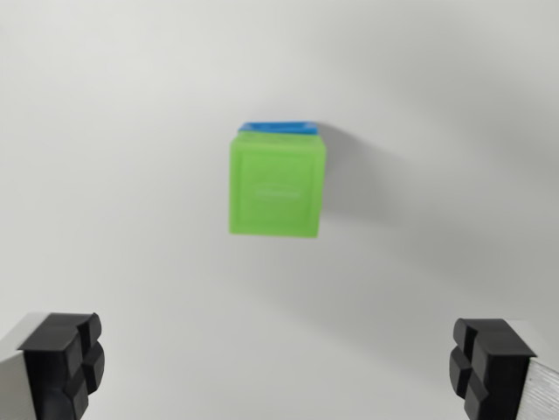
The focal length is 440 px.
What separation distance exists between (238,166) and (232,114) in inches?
4.35

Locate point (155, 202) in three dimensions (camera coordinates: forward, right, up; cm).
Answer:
(36.5, -10.8, 0.7)

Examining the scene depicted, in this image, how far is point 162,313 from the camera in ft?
1.29

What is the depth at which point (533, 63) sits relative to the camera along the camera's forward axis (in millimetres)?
333

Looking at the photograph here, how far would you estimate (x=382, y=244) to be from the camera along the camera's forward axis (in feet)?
1.23

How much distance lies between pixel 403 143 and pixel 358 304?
0.14 m

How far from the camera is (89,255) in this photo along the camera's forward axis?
1.238 feet

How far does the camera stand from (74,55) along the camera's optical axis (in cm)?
33.2

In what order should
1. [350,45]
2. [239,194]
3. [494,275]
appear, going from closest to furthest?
[239,194] < [350,45] < [494,275]

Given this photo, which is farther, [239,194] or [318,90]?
[318,90]

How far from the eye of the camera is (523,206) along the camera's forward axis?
365mm

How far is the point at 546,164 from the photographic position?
13.98 inches

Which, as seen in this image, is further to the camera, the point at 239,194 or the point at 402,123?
the point at 402,123

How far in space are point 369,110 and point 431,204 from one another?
9.3 cm

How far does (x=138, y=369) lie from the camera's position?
0.41 m

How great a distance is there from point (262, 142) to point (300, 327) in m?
0.20

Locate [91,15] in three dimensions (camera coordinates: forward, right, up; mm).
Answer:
(324, -142, 142)

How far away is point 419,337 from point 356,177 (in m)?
0.16

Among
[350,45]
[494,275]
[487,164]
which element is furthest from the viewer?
[494,275]

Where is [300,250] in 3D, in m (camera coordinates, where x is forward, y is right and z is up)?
(0.376, 0.012, -0.033)

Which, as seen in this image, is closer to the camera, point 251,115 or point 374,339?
point 251,115

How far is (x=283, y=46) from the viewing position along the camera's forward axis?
1.085 feet

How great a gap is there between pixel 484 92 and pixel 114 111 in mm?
284
